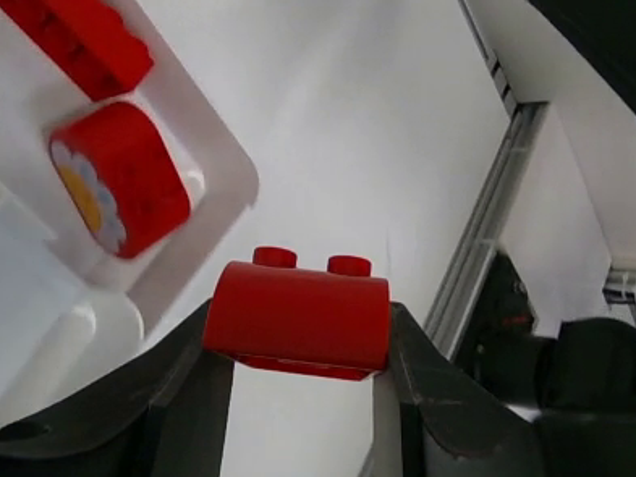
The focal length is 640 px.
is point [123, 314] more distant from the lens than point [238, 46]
No
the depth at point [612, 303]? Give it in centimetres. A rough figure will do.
The depth is 82 cm.
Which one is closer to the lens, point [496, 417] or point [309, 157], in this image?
Point [496, 417] sits closer.
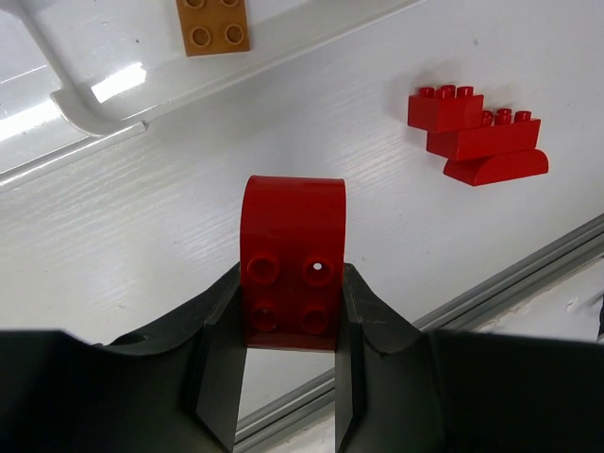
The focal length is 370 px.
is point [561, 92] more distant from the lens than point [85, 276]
Yes
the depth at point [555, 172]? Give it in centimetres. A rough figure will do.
The depth is 30 cm.
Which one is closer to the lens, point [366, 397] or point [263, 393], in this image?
Point [366, 397] sits closer.
